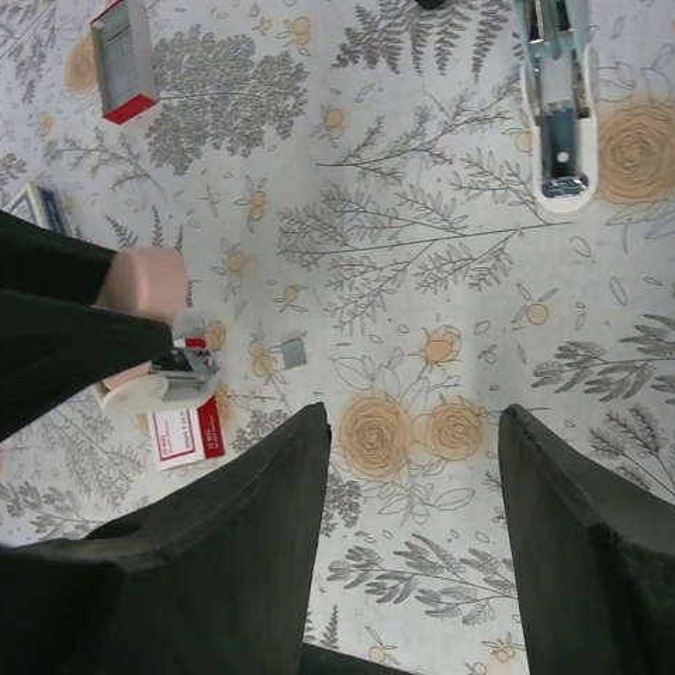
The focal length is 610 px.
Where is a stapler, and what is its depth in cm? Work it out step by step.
Position in the image: (556, 69)
Edges: (528, 107), (592, 101)
Apparent span = √((592 - 528)² + (107 - 101)²) = 64 px
Actual span ≈ 2.5 cm
Distance = focal length · actual span / apparent span = 610 · 2.5 / 64 = 23.8 cm
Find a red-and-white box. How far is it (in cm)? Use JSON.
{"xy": [187, 429], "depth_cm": 32.8}
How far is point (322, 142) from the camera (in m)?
0.317
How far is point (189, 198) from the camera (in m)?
0.357
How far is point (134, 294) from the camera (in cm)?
19.1
